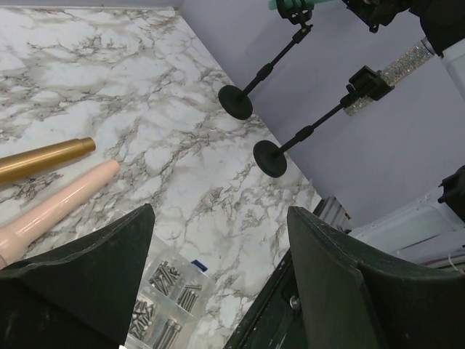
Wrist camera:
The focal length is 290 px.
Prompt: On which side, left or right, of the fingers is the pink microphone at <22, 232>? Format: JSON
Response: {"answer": "left"}

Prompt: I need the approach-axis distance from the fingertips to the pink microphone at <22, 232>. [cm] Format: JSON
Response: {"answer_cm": 8.7}

